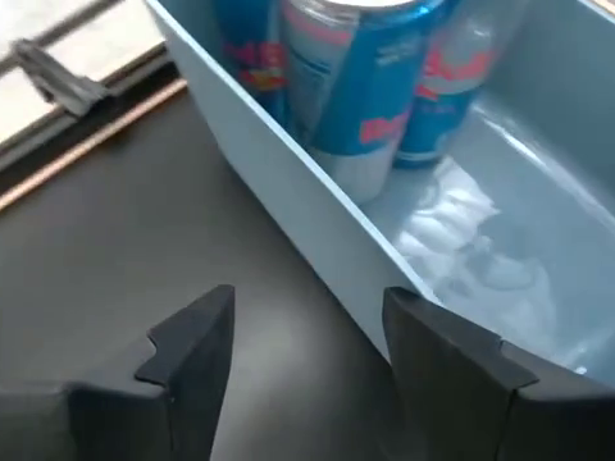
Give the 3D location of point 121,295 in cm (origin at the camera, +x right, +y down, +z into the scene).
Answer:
(-10.6, 3.7, 22.6)

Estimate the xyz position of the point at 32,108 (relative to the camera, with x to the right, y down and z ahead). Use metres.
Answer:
(-0.193, -0.086, 0.274)

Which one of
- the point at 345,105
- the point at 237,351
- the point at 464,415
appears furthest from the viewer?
the point at 237,351

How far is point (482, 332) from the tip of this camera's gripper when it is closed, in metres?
0.043

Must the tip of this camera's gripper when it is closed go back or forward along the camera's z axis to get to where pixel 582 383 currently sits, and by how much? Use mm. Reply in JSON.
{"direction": "back", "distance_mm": 46}

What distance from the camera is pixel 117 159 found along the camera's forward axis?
0.861 ft

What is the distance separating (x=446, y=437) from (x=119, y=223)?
0.729ft

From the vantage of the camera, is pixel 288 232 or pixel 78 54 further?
pixel 78 54

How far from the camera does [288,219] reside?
195 mm

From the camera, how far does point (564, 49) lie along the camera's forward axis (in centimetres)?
22.2

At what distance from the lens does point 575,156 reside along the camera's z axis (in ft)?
0.810

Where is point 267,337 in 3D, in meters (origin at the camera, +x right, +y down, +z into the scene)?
(-0.022, 0.057, 0.218)

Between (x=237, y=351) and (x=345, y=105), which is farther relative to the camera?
(x=237, y=351)

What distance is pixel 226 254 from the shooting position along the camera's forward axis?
23.6cm

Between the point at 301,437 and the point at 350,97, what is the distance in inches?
6.17

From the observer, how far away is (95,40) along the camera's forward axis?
30.4cm

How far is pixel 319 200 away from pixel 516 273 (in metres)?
0.152

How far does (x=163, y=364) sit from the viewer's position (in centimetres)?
6.2

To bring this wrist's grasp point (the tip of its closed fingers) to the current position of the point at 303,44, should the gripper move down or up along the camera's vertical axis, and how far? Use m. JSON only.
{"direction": "up", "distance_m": 0.079}

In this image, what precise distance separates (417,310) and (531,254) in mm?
175

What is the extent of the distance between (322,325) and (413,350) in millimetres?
135

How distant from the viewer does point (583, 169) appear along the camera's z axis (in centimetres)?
24.7

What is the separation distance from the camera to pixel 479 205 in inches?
9.69

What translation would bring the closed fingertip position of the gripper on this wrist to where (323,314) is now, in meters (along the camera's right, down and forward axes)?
(0.007, 0.025, 0.113)

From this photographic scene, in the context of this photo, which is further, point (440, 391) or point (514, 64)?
point (514, 64)

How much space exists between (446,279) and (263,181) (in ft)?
0.370

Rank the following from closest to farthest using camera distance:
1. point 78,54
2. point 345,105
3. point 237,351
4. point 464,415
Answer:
point 464,415 < point 345,105 < point 237,351 < point 78,54
